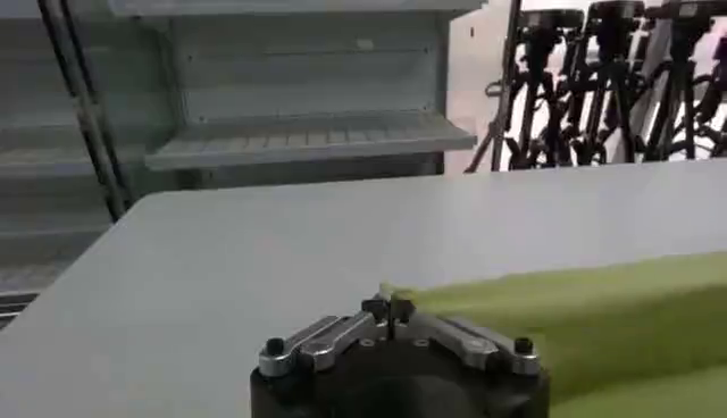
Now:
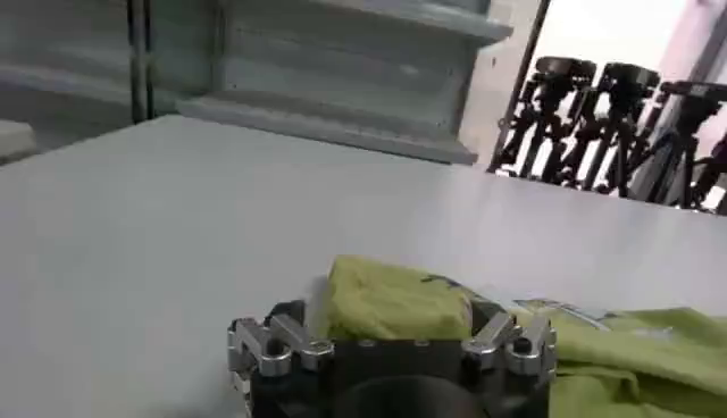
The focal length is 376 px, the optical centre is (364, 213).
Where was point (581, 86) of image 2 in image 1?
[570, 38]
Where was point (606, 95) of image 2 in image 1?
[593, 39]
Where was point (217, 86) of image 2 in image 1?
[183, 124]
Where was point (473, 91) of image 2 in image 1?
[451, 65]
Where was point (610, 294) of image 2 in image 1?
out of view
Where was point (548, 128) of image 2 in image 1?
[540, 89]
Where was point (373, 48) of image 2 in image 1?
[337, 43]
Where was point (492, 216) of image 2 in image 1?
[546, 244]
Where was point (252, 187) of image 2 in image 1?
[272, 294]
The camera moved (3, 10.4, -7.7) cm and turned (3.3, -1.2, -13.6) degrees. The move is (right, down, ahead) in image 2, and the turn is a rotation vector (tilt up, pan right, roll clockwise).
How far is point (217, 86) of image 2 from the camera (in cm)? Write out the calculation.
In image 1: (183, 124)
Lens distortion: small
With the camera's turn undone = (183, 124) rotated by (-3.3, 1.2, 13.6) degrees = (218, 109)
Disparity in y = 109 − 86 = 23 px
Pixels from centre = 109 − 213 = -104 px
Depth = (focal length × move down − pixels from centre × move ahead) ÷ disparity = (376 × 10.4 − (-104) × (-7.7)) ÷ 23 = (3910.4 − 800.8) ÷ 23 = 3109.6 ÷ 23 = 135.2 cm
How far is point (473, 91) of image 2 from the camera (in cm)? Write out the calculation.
In image 1: (451, 65)
Lens distortion: small
With the camera's turn undone = (451, 65) rotated by (-3.3, 1.2, 13.6) degrees = (487, 113)
Disparity in y = 113 − 91 = 22 px
Pixels from centre = 113 − 213 = -100 px
Depth = (focal length × move down − pixels from centre × move ahead) ÷ disparity = (376 × 10.4 − (-100) × (-7.7)) ÷ 22 = (3910.4 − 770) ÷ 22 = 3140.4 ÷ 22 = 142.7 cm
